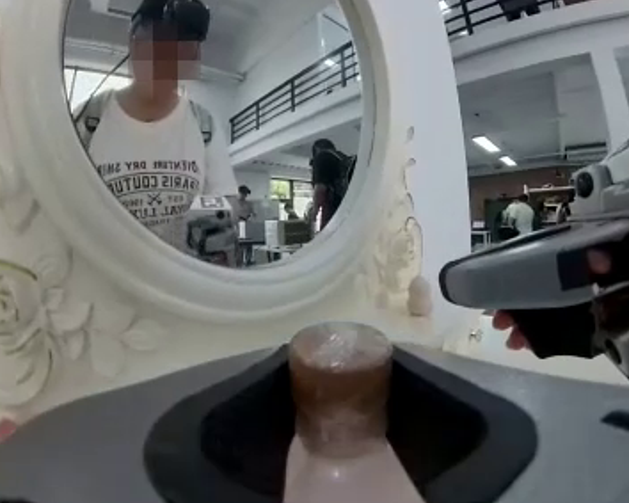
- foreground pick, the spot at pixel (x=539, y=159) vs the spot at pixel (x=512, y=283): The spot at pixel (x=512, y=283).
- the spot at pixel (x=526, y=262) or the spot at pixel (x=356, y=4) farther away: The spot at pixel (x=356, y=4).
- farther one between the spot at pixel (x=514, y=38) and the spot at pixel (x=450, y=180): The spot at pixel (x=514, y=38).
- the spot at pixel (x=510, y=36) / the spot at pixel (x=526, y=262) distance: 312.1cm.
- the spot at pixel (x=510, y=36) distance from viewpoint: 169.1cm.
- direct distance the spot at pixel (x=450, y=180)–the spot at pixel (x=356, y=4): 50.7cm.
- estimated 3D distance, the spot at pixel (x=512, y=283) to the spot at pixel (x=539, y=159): 663.2cm.
